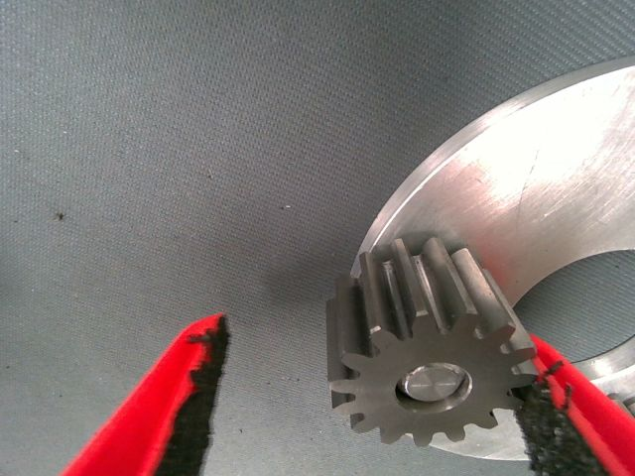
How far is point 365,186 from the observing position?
9.4 cm

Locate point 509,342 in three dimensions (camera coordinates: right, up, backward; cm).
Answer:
(3.6, -2.0, -7.6)

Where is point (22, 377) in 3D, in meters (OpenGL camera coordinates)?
(-0.103, -0.046, -0.131)

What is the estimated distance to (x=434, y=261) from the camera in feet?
0.282

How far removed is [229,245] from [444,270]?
5.5cm

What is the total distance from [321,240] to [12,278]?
0.088 m

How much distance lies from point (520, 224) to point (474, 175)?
18 mm

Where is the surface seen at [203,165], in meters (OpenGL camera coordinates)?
(-0.028, 0.018, -0.091)

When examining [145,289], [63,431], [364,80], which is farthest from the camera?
[63,431]

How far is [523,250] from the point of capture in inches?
3.83

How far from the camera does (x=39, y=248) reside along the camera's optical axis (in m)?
0.102

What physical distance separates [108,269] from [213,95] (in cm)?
5.8

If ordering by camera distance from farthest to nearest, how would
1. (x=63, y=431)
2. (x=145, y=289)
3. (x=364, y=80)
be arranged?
(x=63, y=431), (x=145, y=289), (x=364, y=80)

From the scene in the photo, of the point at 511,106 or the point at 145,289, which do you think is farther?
the point at 145,289

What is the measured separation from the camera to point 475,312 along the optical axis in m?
0.070

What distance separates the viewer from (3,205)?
0.313 feet

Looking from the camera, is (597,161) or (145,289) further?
(145,289)

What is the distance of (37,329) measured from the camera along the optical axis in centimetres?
11.9

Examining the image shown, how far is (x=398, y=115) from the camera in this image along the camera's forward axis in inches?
3.35

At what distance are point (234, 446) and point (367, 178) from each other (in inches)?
4.89

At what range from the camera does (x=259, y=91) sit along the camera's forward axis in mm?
82

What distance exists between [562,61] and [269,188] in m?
0.069
